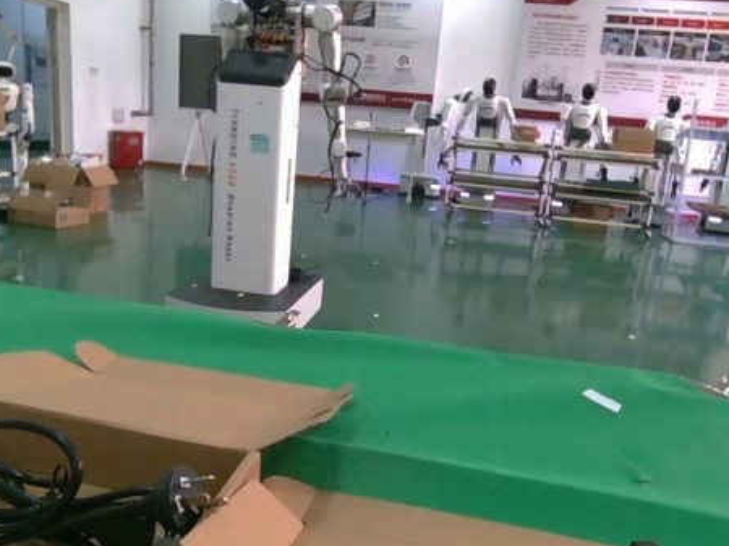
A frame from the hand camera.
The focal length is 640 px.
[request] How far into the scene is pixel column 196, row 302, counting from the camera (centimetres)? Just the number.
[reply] 252.6
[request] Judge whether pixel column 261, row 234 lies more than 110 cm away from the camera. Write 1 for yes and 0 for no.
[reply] 1
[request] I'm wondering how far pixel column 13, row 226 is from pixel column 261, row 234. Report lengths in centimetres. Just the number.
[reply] 291.9
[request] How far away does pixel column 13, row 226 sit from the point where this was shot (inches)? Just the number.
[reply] 180.2
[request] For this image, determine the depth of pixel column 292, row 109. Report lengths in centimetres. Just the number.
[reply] 252.9
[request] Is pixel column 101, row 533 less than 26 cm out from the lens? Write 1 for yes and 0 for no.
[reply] 0
